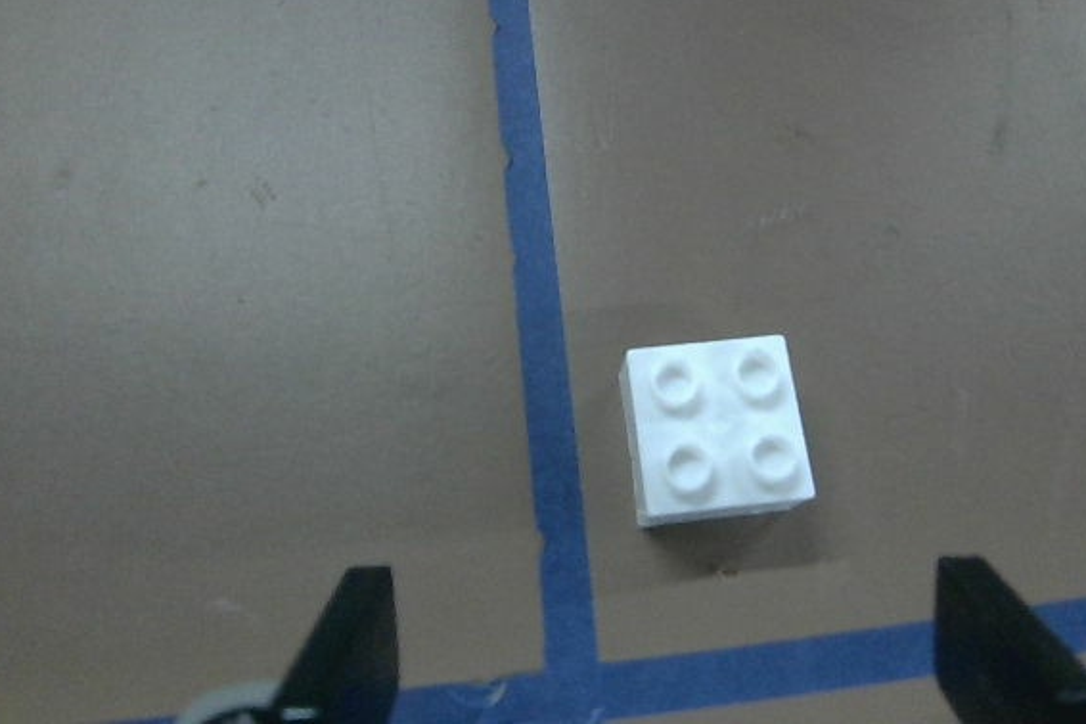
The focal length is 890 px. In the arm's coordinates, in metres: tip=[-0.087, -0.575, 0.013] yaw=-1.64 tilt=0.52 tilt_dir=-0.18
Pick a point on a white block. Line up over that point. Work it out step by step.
White block: at (711, 408)
Going straight down, the gripper lands at: (649, 590)
Offset right in the picture ≈ 0.011 m
Offset up in the picture ≈ 0.031 m
Picture right, in the arm's axes = (cos(yaw), sin(yaw)) = (cos(-1.64), sin(-1.64)) = (-0.069, -0.998)
Picture up, in the arm's axes = (-sin(yaw), cos(yaw)) = (0.998, -0.069)
Move = offset right × picture right + offset up × picture up = 0.011 × (-0.069, -0.998) + 0.031 × (0.998, -0.069) = (0.030, -0.013) m
New position = tip + move = (-0.087, -0.575) + (0.030, -0.013) = (-0.057, -0.588) m
Length of the move = √(0.030² + (-0.013)²) = 0.033 m
Lined up before moving (within 0.02 m)? 0.033 ≥ 0.02, so no
